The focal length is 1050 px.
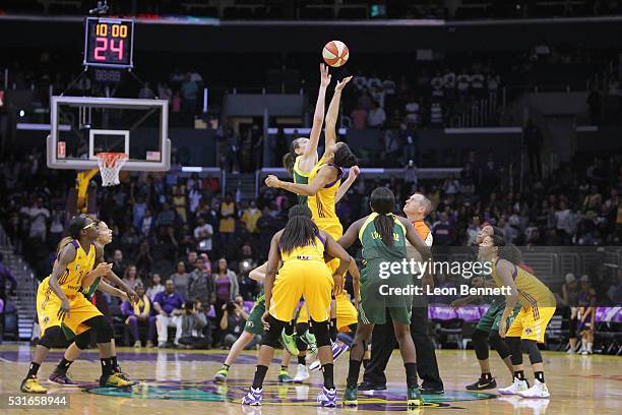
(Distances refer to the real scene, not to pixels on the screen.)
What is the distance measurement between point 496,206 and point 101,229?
53.7 feet

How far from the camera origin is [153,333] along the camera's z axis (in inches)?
796

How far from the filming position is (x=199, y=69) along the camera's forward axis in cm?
3531

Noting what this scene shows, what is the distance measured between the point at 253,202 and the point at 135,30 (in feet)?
36.4

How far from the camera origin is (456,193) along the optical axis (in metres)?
27.9

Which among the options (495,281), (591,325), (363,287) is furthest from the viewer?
(591,325)

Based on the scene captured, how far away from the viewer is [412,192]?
89.2 feet

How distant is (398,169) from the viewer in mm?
30031

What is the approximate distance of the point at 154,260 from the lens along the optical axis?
24281mm

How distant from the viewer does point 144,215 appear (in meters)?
25.5

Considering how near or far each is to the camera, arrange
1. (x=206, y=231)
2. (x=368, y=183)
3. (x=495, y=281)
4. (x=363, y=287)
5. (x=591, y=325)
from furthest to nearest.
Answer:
(x=368, y=183) > (x=206, y=231) > (x=591, y=325) > (x=495, y=281) > (x=363, y=287)

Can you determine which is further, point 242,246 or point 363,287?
point 242,246

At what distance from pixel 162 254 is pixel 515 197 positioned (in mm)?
9386

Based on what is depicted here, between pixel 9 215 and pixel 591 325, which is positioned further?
pixel 9 215

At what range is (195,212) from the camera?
2612 centimetres

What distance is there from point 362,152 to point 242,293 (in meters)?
10.2

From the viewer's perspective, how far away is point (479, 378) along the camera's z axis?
1303 cm

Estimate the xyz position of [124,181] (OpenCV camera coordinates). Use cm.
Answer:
(-482, -67, 2708)

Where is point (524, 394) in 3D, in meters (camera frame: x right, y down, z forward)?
(2.34, 2.04, 11.48)

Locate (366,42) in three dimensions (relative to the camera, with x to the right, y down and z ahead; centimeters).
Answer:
(187, -559, 3547)

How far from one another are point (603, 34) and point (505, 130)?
5498 millimetres

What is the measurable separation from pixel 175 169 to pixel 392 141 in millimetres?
6508

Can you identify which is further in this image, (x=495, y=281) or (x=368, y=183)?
(x=368, y=183)
